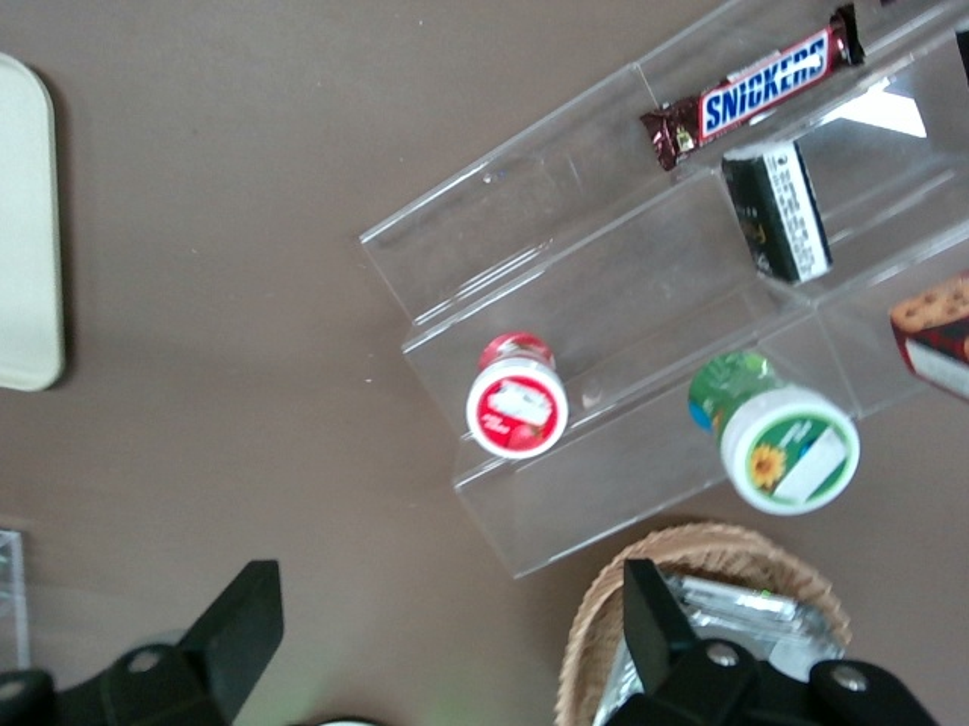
For a person standing opposite the camera and facing it, which side of the red-bodied bottle at pixel (517, 413) is the green gum on from their point of view, left or right? Format: JSON
Answer: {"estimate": "left"}
If a strip of tape covers one side edge of the picture far enough to hide the green gum but not the red-bodied bottle at pixel (517, 413), which edge is it on: left or right? Format: JSON
Answer: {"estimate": "right"}
